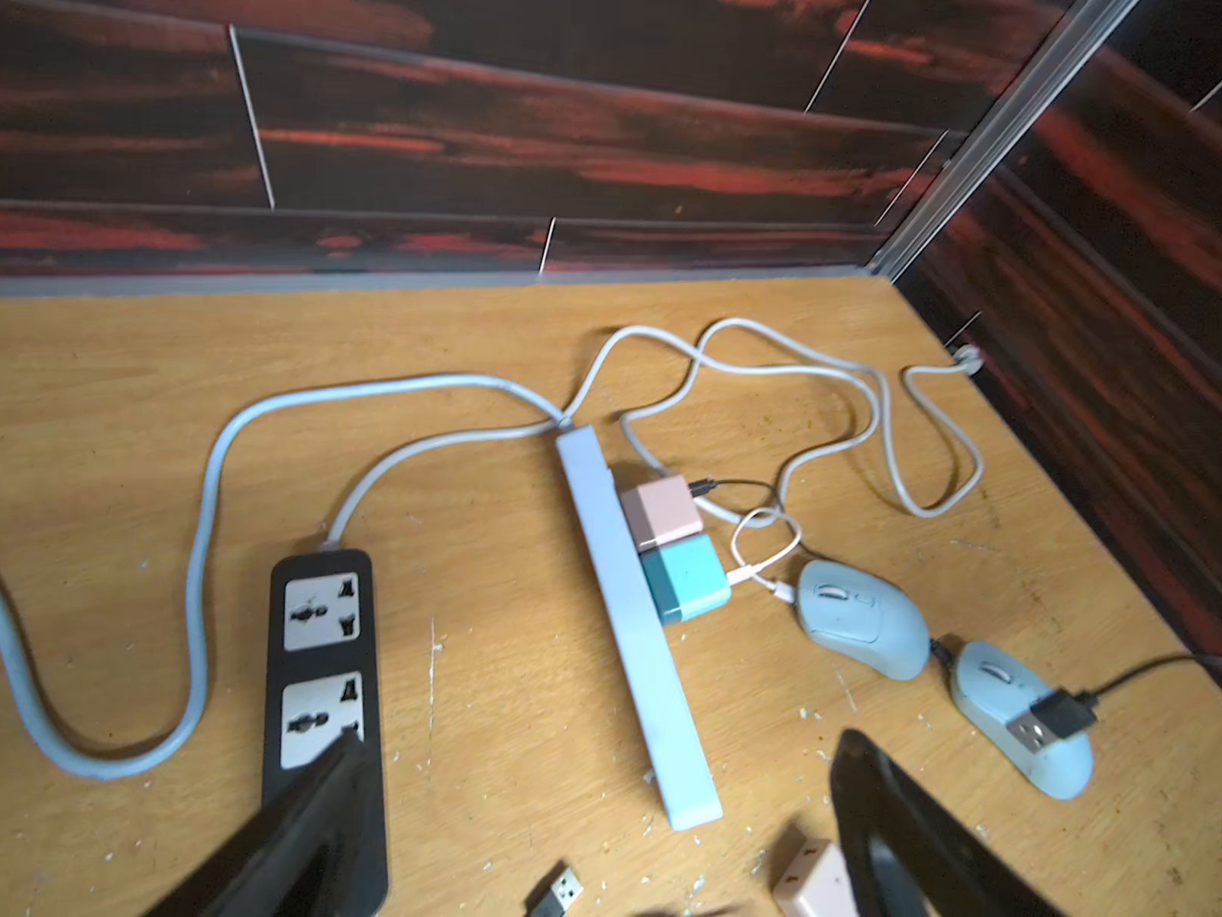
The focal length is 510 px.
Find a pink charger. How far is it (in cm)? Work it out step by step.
Position in the image: (664, 516)
Opposite edges: (627, 524), (694, 500)
Size in pixels = √((694 - 627)² + (524 - 500)²) = 71 px
Actual size ≈ 4.4 cm
Depth = focal length · actual size / size in pixels = 510 · 4.4 / 71 = 31.6 cm
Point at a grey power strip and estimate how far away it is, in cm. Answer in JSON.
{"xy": [640, 634], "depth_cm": 28.8}
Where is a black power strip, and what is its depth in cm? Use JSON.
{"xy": [321, 627], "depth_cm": 25.6}
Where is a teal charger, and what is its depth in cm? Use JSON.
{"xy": [685, 575], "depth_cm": 30.1}
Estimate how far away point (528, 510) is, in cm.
35.7
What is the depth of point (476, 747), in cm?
27.6
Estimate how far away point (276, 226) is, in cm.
38.5
